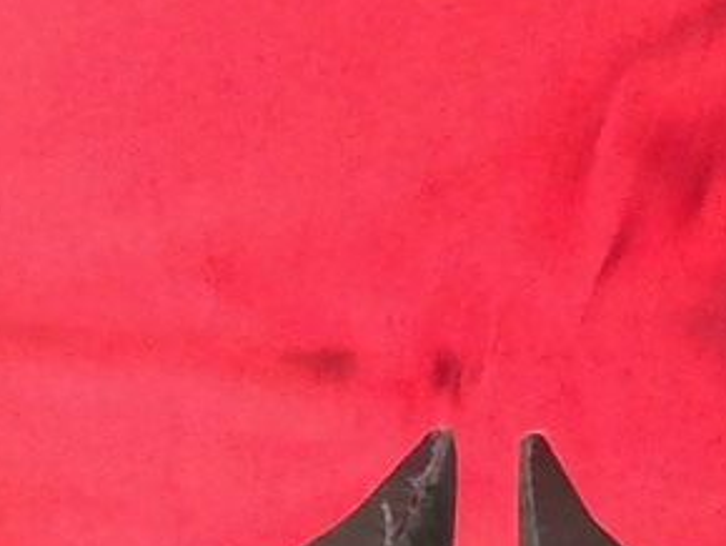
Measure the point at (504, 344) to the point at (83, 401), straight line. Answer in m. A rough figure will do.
0.14

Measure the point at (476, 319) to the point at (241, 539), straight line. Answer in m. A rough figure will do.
0.12

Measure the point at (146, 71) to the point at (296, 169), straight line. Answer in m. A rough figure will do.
0.04

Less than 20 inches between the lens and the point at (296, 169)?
Yes

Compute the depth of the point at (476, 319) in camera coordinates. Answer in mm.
225

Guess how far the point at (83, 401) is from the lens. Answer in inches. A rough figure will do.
12

